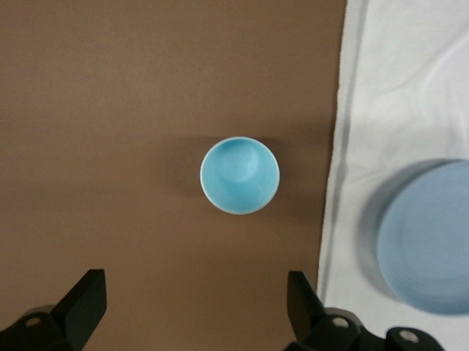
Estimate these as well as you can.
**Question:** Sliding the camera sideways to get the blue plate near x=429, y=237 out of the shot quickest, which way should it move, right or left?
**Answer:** Left.

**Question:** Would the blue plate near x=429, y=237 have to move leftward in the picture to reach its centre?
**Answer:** Yes.

